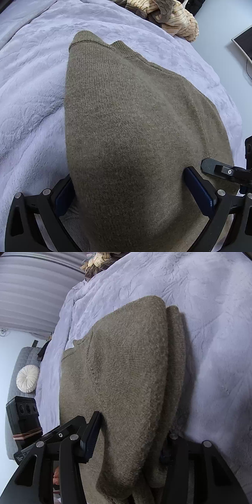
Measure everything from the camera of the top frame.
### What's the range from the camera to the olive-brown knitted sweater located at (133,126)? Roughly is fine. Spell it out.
seven centimetres

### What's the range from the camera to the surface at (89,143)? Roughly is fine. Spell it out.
six centimetres

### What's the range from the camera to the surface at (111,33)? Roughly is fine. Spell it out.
fifteen centimetres

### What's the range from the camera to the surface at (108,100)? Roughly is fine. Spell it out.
seven centimetres

